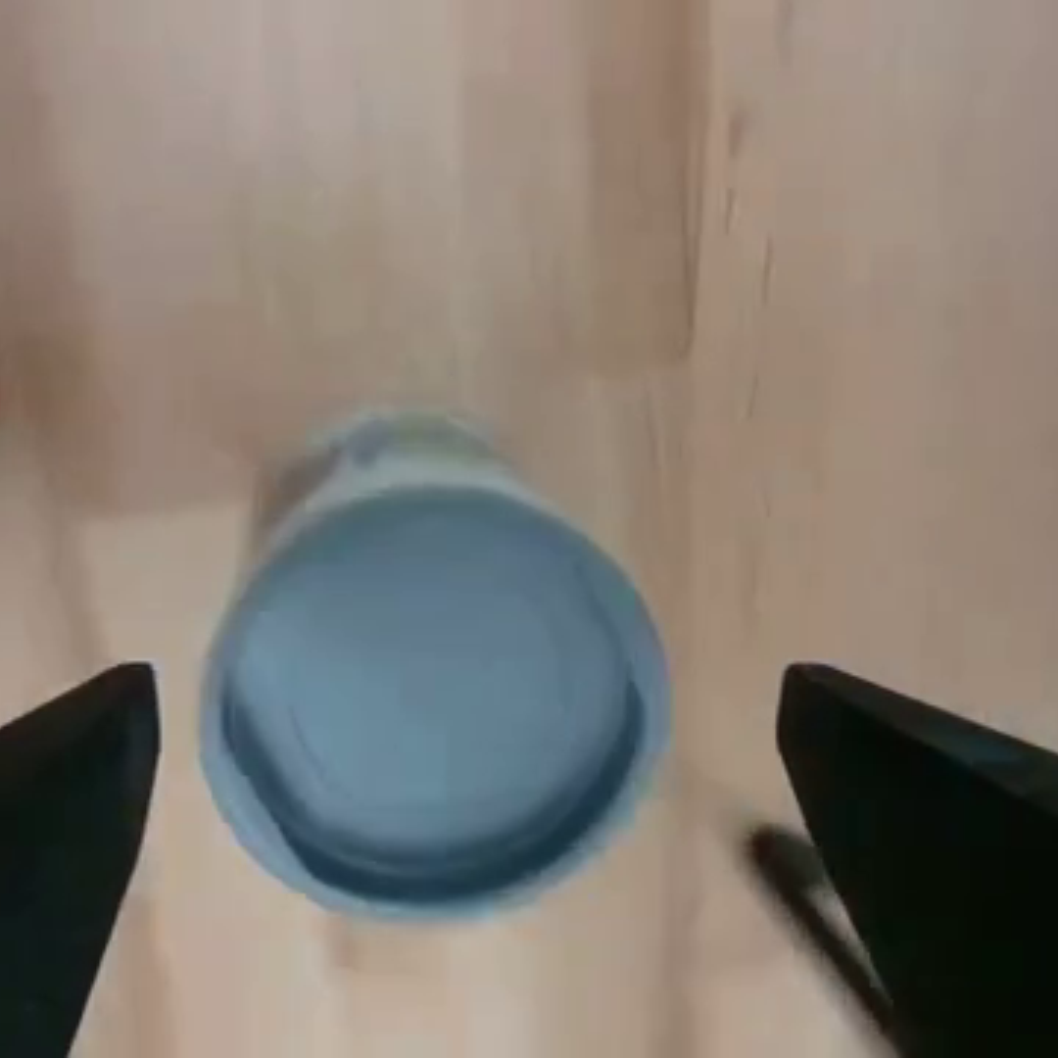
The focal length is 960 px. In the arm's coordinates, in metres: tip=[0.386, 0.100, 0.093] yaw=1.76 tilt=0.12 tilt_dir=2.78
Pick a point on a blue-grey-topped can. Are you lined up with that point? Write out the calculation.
Blue-grey-topped can: at (436, 733)
Going straight down, the gripper lands at: (462, 630)
Error right in the image ≈ -0.004 m
Error up in the image ≈ -0.016 m
Image right, in the arm's axes = (cos(yaw), sin(yaw)) = (cos(1.76), sin(1.76)) = (-0.188, 0.982)
Image up, in the arm's axes = (-sin(yaw), cos(yaw)) = (-0.982, -0.188)
Move = error right · image right + error up · image up = -0.004 · (-0.188, 0.982) + (-0.016) · (-0.982, -0.188) = (0.016, -0.001) m
New position = tip + move = (0.386, 0.100) + (0.016, -0.001) = (0.402, 0.099) m
Length of the move = √(0.016² + (-0.001)²) = 0.016 m
Lined up (within 0.02 m)? 0.016 < 0.02, so yes
